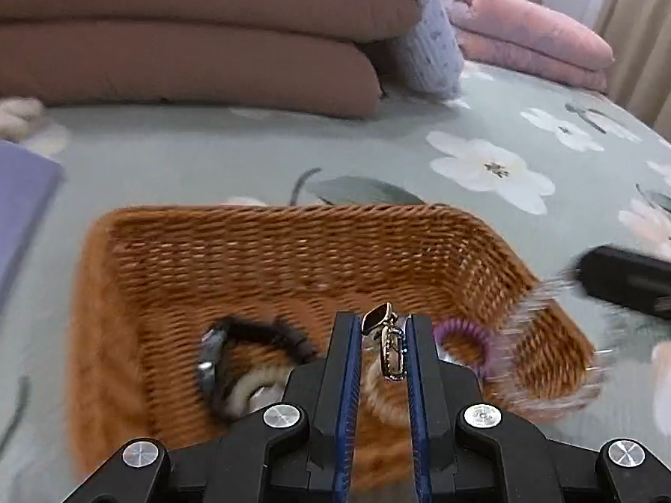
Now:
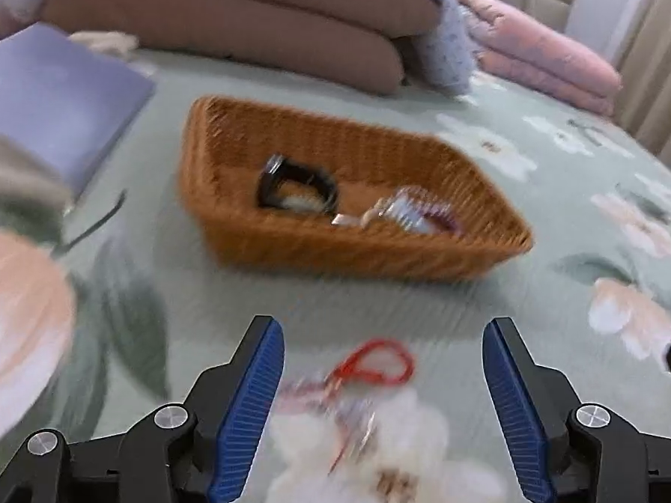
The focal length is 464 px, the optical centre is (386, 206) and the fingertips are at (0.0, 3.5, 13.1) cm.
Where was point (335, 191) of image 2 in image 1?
[314, 347]
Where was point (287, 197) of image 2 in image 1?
[244, 376]
